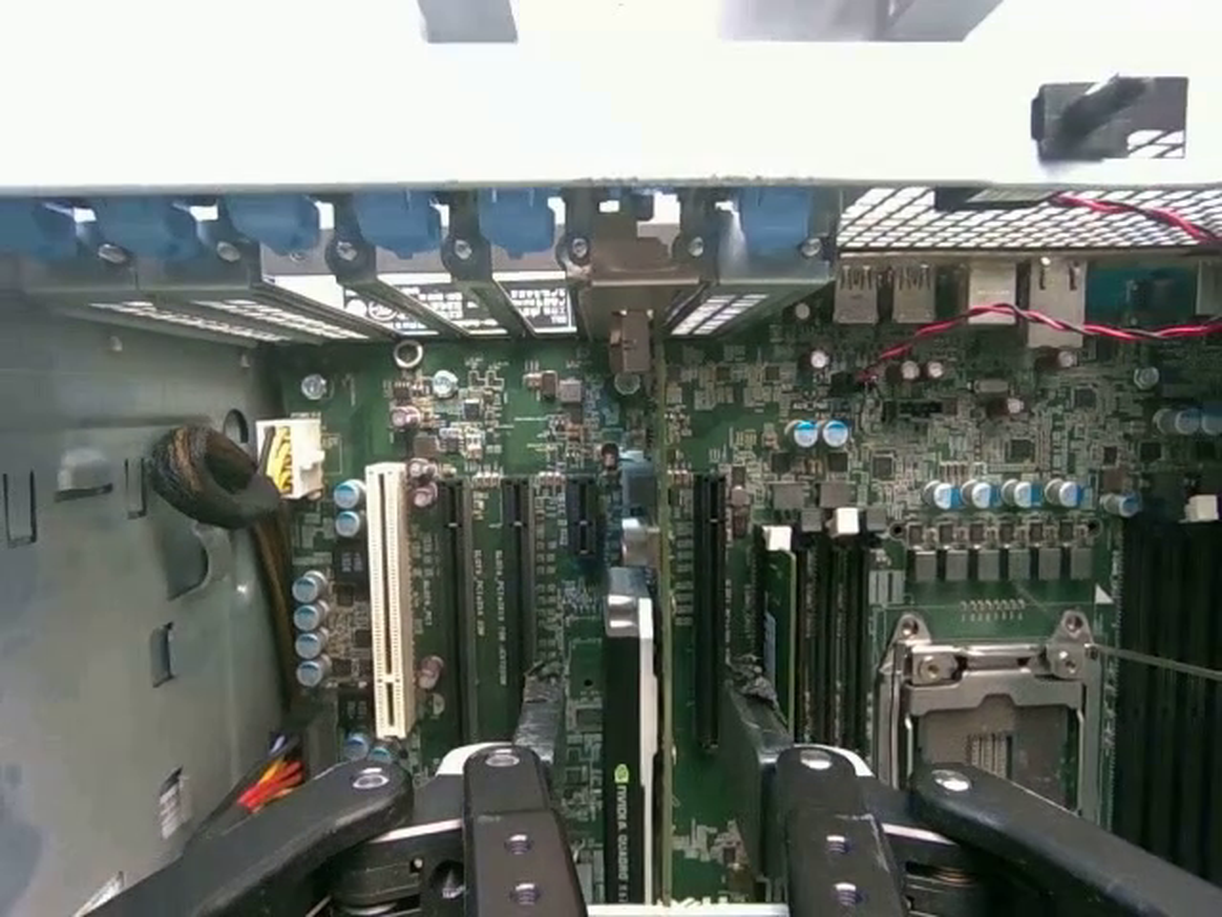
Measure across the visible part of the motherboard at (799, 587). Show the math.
Real size ≈ 27.2 cm
Opposite edges: (297, 622), (1123, 566)
Apparent size = √((1123 − 297)² + (622 − 566)²) = 828 px
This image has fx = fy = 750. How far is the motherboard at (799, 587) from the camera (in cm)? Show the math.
Distance = focal length × real size / apparent size = 750 × 27.2 / 828 = 24.6 cm
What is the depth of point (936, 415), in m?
0.243
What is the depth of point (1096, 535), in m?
0.248
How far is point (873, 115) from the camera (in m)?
0.090
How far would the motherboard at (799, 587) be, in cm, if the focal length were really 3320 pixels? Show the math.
Distance = focal length × real size / apparent size = 3320 × 27.2 / 828 = 109.1 cm
